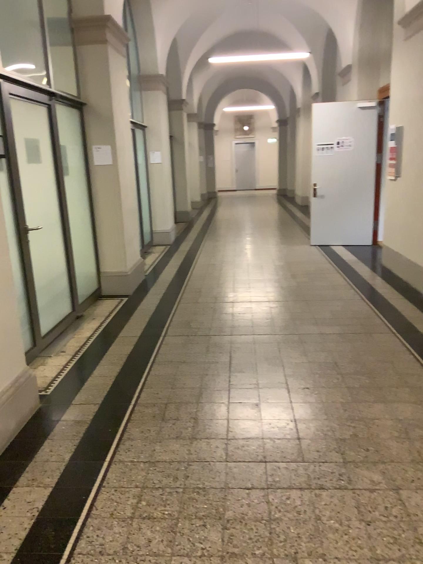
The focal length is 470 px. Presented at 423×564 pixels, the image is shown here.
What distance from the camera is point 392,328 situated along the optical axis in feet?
13.7

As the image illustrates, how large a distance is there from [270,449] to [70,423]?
3.99 feet

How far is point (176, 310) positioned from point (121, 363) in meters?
1.29

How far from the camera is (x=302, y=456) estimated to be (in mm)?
2439

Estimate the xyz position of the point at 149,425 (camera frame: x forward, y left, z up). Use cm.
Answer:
(279, 36, -89)

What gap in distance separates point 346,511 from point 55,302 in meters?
3.15

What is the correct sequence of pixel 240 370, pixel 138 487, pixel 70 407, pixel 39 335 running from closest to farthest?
pixel 138 487, pixel 70 407, pixel 240 370, pixel 39 335

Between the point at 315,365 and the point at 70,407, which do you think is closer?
the point at 70,407

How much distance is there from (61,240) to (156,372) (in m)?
1.80

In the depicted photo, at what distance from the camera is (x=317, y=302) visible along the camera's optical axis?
4.94 m

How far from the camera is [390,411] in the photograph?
2816 mm

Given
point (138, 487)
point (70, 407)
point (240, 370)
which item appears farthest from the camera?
point (240, 370)

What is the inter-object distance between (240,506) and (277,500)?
0.18m

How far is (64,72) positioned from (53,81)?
12.2 inches

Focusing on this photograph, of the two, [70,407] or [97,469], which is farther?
[70,407]

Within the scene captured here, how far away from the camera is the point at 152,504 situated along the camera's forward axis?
2.13 meters

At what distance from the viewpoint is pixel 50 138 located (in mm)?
4227

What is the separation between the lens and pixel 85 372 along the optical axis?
11.5 feet

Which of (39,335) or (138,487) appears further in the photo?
(39,335)

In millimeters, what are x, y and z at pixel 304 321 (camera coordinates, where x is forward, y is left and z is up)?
(4395, -880, -432)

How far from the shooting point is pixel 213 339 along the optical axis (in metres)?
4.07

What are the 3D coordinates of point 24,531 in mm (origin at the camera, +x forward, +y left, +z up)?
(1997, 797, -1091)

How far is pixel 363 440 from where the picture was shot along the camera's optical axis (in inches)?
100
